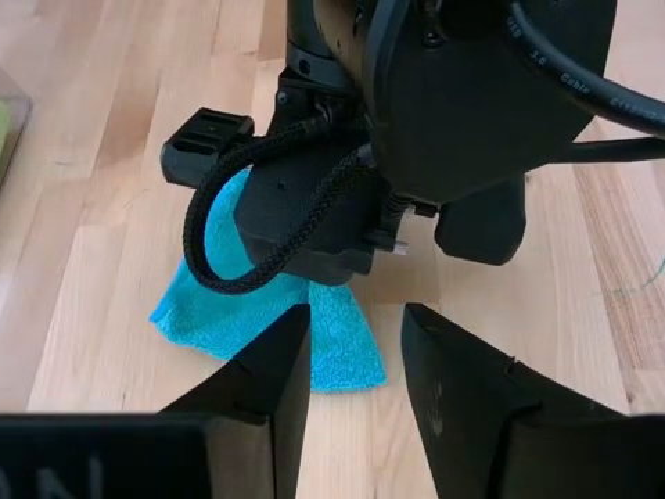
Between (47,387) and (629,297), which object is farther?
(47,387)

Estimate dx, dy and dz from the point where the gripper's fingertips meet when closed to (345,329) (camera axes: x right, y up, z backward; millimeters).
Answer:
(2, -29, -165)

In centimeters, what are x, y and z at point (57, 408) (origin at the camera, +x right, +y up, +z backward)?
(-18.9, -10.9, -29.6)

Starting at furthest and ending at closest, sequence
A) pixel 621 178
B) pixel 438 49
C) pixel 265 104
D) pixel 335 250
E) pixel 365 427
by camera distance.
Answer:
pixel 265 104, pixel 621 178, pixel 365 427, pixel 335 250, pixel 438 49

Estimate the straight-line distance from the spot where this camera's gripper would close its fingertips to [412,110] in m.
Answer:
0.059

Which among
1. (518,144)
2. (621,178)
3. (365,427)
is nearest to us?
(518,144)

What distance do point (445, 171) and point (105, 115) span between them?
0.380 m

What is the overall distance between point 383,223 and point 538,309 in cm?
14.1

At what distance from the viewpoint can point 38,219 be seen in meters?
0.368

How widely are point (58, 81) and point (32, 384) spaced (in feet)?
1.000

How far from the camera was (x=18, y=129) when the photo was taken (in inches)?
16.25

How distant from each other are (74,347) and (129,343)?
44 millimetres

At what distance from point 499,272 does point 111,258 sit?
282 mm

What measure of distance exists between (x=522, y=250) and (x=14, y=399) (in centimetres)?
36.2

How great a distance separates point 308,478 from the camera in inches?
9.98

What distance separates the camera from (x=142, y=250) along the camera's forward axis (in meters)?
0.338

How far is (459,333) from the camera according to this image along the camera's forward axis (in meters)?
0.090

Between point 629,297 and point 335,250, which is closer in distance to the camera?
point 335,250

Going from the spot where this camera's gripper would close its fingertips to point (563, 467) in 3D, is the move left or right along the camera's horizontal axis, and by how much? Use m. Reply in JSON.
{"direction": "right", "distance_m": 0.020}

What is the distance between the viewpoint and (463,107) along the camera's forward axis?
120 millimetres

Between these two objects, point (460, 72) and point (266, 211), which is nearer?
point (460, 72)

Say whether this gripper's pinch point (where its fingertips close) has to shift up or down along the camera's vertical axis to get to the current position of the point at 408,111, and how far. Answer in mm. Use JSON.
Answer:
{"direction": "up", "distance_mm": 56}

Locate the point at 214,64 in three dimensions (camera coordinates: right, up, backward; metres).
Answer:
(-0.110, 0.171, -0.411)

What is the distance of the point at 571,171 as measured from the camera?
12.14 inches

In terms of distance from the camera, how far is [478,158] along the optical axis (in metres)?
0.132

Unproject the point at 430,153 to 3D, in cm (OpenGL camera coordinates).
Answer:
(2.7, 2.7, -12.8)

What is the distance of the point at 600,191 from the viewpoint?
0.980 feet
